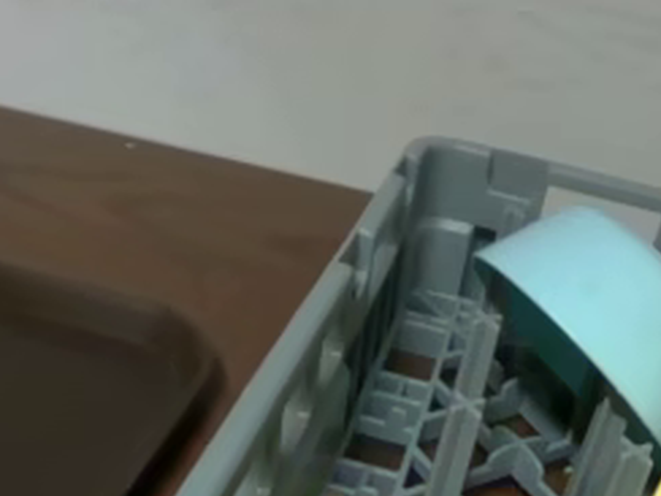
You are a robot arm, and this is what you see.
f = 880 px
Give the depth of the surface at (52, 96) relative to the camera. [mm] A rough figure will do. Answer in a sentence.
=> Measured from the camera, the surface at (52, 96) is 644 mm away.
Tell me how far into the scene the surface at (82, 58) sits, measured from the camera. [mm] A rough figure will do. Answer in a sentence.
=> From where the picture was taken, the surface at (82, 58) is about 626 mm away.
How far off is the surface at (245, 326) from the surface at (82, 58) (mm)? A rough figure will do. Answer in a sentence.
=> Taking depth into account, the surface at (82, 58) and the surface at (245, 326) are 273 mm apart.
